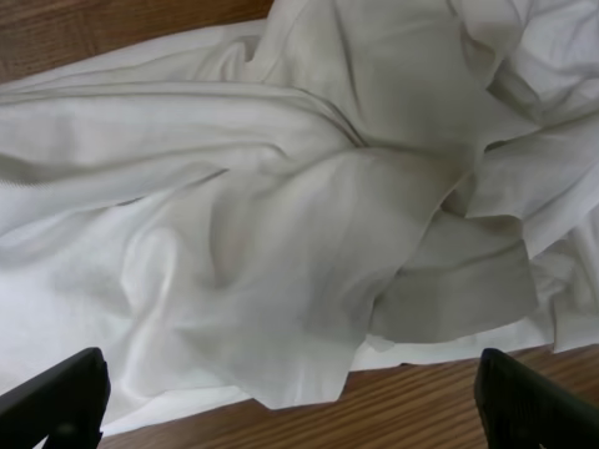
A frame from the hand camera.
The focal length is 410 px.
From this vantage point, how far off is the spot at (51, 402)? 7.3 cm
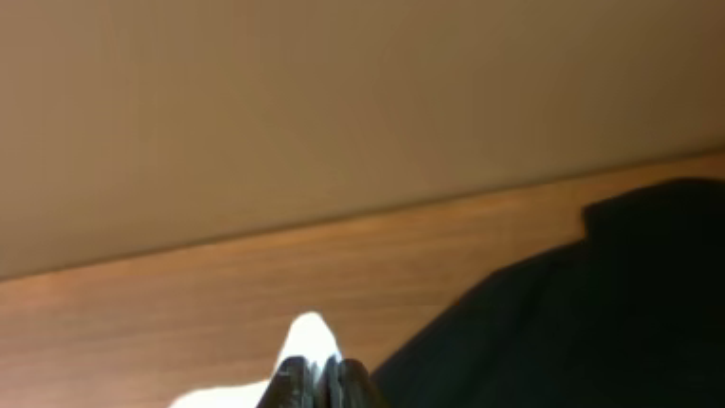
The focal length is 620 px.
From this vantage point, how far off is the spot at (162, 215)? 60.3 cm
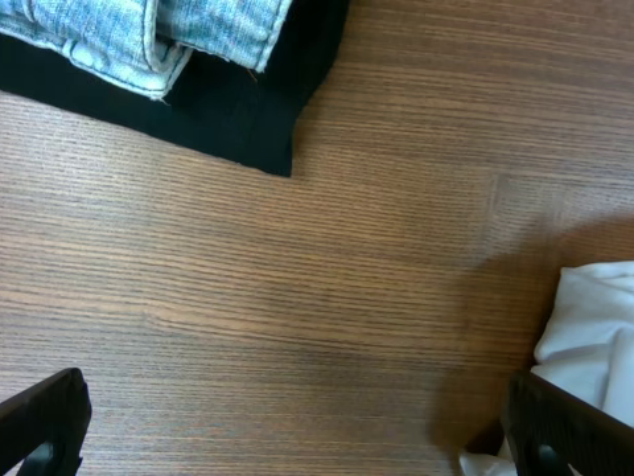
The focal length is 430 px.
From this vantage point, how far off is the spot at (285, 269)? 21.1 cm
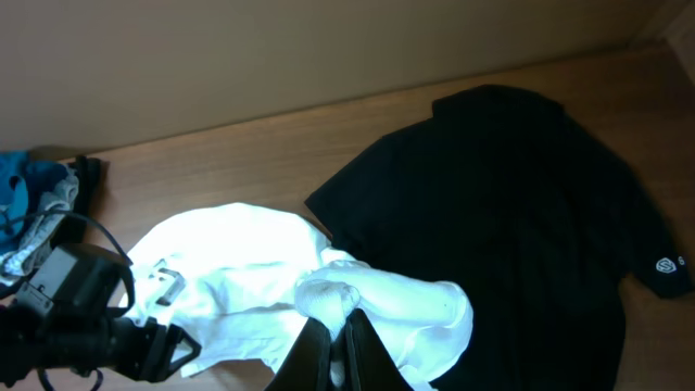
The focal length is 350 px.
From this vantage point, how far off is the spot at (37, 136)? 66.4 cm
